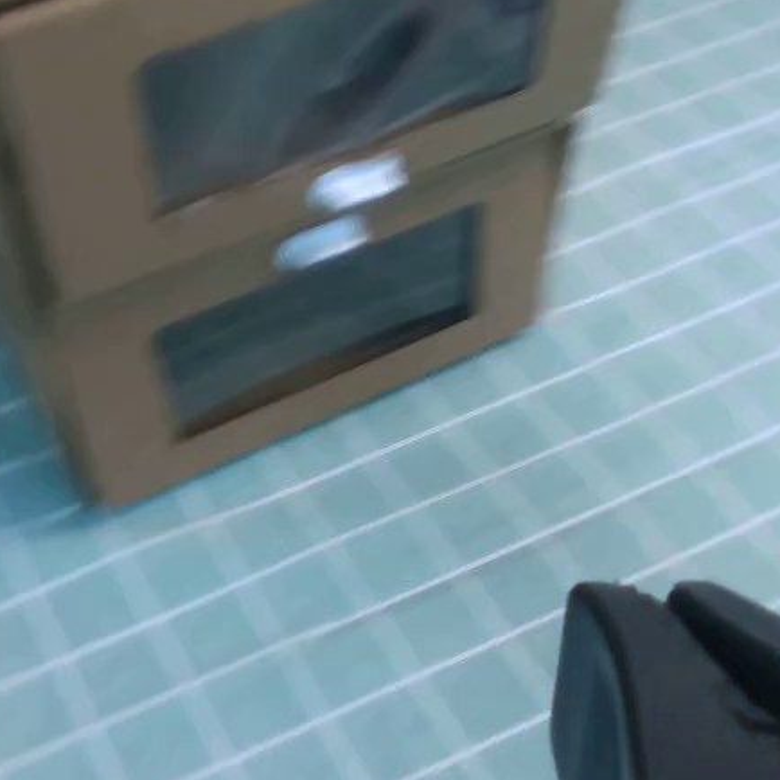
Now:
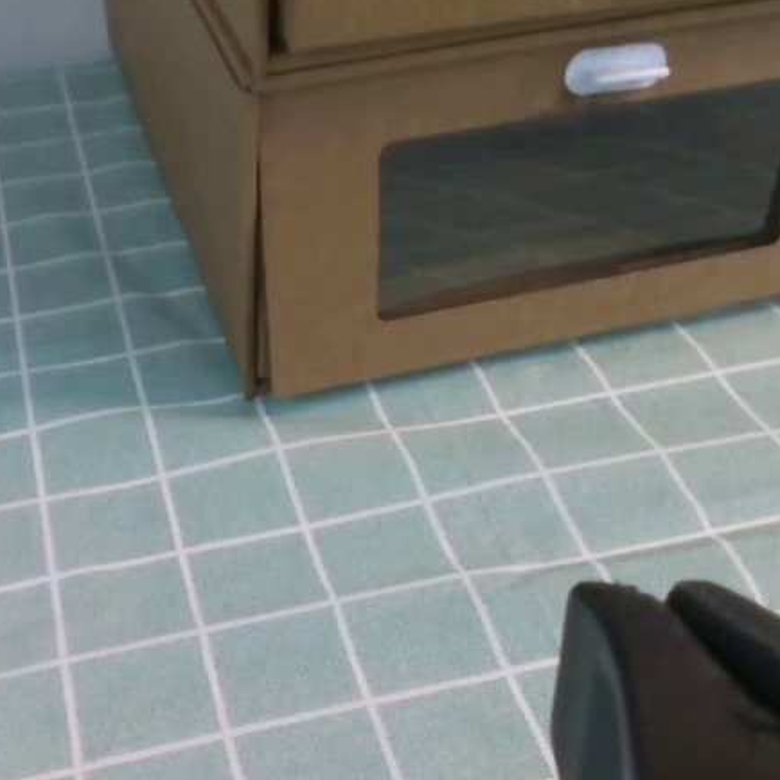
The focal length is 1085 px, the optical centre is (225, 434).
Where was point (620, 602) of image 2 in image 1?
on the gripper
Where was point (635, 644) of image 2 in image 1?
on the gripper
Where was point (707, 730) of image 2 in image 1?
on the gripper
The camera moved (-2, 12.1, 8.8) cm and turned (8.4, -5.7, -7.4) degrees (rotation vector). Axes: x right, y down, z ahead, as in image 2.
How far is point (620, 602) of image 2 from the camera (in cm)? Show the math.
Match in image 1: it moves with the camera, so can't triangulate
Depth ≈ 11.1 cm
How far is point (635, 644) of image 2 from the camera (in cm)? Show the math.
Match in image 1: it moves with the camera, so can't triangulate
Depth ≈ 10.0 cm
